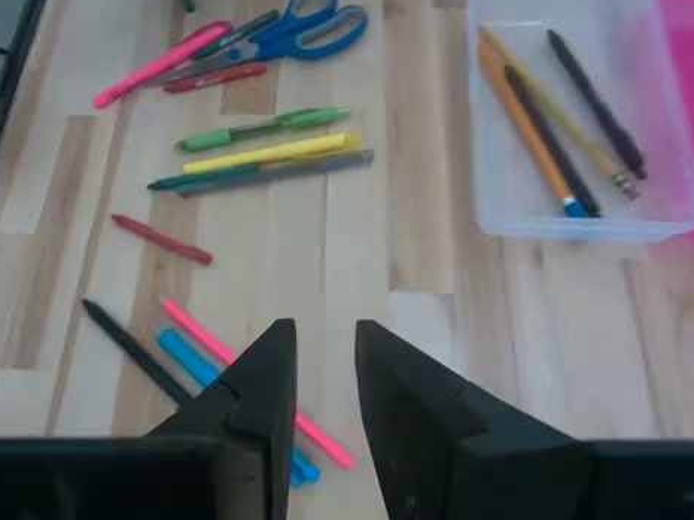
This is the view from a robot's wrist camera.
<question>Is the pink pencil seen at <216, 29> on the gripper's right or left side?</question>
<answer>left</answer>
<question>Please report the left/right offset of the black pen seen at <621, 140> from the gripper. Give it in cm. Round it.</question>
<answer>23 centimeters right</answer>
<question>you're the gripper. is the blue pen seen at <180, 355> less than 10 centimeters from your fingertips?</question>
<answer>no</answer>
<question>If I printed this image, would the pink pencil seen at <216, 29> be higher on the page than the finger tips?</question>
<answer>yes</answer>
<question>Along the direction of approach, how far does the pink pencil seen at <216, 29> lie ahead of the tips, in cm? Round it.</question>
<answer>~36 centimeters</answer>
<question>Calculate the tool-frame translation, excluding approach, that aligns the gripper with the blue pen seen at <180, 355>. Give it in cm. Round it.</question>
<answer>8 centimeters left and 12 centimeters down</answer>
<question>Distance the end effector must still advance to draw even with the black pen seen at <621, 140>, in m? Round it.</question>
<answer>~0.25 meters</answer>
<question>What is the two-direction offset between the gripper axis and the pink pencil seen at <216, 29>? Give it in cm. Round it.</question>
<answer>7 centimeters left and 9 centimeters up</answer>
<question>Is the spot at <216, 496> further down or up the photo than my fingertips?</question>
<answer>down</answer>
